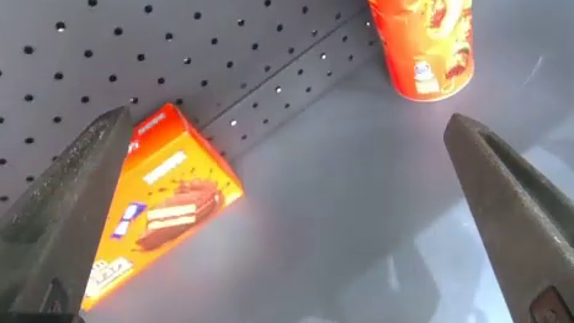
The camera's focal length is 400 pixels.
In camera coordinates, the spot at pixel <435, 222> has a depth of 28.9 cm.
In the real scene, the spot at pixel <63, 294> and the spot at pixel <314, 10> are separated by 29.2 cm, point to point.
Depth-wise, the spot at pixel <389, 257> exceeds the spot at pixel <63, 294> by 20.6 cm.
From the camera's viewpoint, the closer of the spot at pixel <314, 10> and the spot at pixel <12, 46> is the spot at pixel <12, 46>.
